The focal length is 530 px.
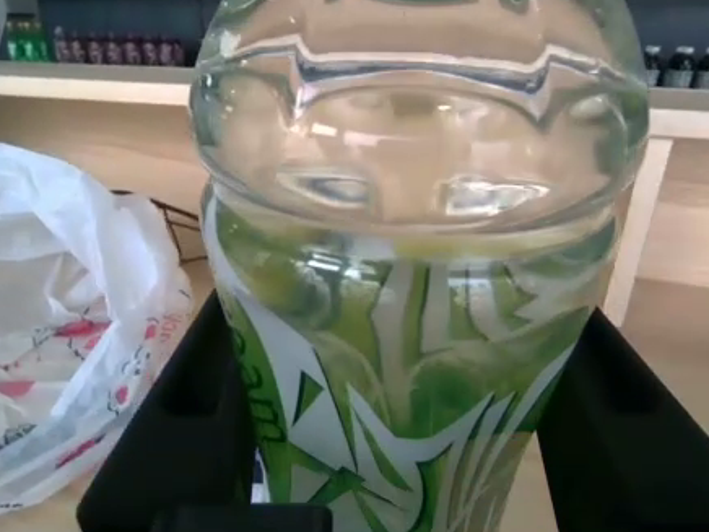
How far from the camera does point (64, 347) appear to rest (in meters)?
0.410

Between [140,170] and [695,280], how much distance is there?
60.9 centimetres

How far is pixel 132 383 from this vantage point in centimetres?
33.1

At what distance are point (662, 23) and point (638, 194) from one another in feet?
4.651

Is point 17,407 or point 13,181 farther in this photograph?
point 13,181

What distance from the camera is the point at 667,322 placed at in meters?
0.436

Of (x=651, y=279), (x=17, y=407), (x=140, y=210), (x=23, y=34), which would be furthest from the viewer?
(x=23, y=34)

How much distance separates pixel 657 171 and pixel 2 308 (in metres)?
0.529

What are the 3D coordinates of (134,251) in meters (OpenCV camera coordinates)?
(-0.162, -0.011, 0.386)

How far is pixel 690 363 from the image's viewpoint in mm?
387

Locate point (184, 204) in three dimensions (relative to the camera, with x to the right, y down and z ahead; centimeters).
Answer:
(-20.5, -7.5, 63.8)

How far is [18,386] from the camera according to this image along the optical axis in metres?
0.364

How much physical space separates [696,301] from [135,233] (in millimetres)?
474

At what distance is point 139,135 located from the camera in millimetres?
617

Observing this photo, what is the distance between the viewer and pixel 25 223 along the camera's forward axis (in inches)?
17.59

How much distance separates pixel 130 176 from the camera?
64.6 cm

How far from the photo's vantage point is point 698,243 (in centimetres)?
48.1

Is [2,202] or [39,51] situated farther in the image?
[39,51]

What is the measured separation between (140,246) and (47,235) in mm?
130

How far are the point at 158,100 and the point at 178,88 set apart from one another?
2.6 centimetres

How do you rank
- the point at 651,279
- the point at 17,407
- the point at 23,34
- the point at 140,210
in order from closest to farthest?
the point at 17,407
the point at 140,210
the point at 651,279
the point at 23,34

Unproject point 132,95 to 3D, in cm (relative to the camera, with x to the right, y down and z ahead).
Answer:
(-21.0, -16.1, 49.8)

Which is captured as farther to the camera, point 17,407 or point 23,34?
point 23,34
